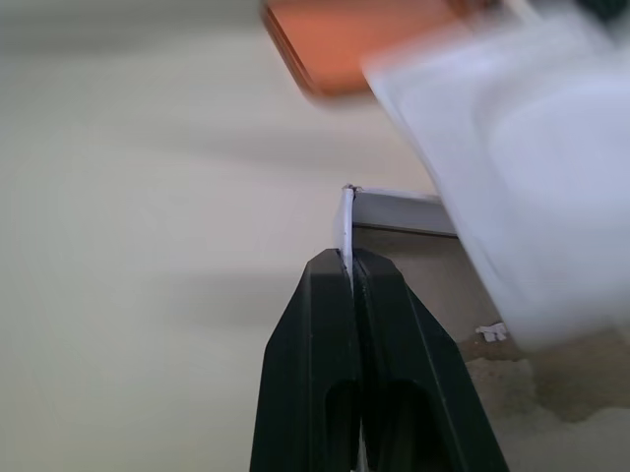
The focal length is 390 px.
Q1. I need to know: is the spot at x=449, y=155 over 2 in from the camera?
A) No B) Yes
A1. B

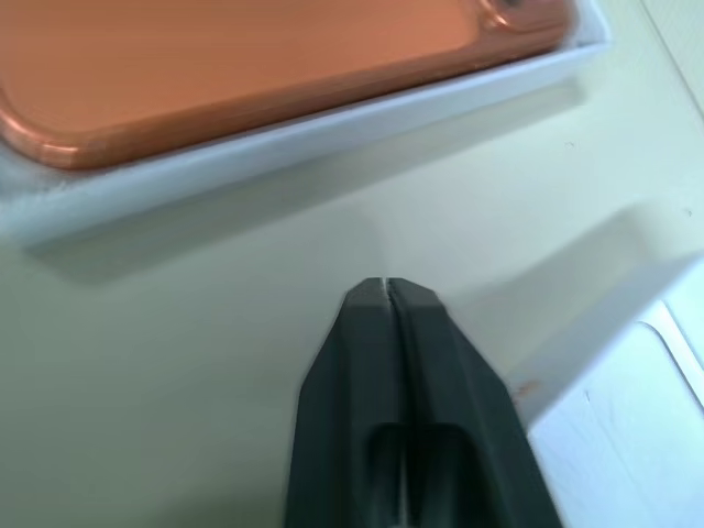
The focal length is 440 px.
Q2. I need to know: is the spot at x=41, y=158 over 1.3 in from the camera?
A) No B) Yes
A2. B

